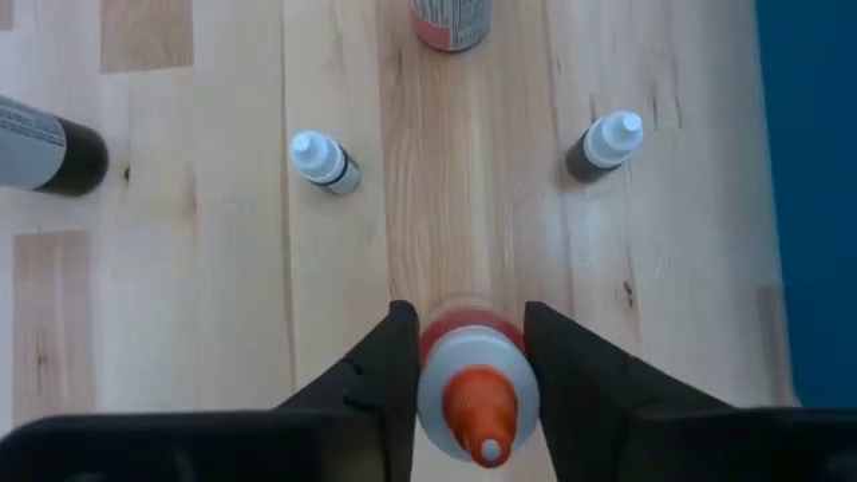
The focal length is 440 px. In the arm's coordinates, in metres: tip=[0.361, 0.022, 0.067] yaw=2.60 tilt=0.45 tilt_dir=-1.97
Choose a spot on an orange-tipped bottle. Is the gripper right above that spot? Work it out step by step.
Orange-tipped bottle: at (478, 390)
Going straight down, the gripper lands at: (472, 317)
Error right in the picture ≈ 0.001 m
Error up in the picture ≈ -0.011 m
Picture right, in the arm's axes = (cos(yaw), sin(yaw)) = (cos(2.60), sin(2.60)) = (-0.857, 0.516)
Picture up, in the arm's axes = (-sin(yaw), cos(yaw)) = (-0.516, -0.857)
Move = error right * picture right + error up * picture up = 0.001 * (-0.857, 0.516) + (-0.011) * (-0.516, -0.857) = (0.005, 0.010) m
New position = tip + move = (0.361, 0.022) + (0.005, 0.010) = (0.366, 0.032) m
Distance to move = sqrt(0.005^2 + 0.010^2) = 0.011 m
Lined up (within 0.02 m)? 0.011 < 0.02, so yes
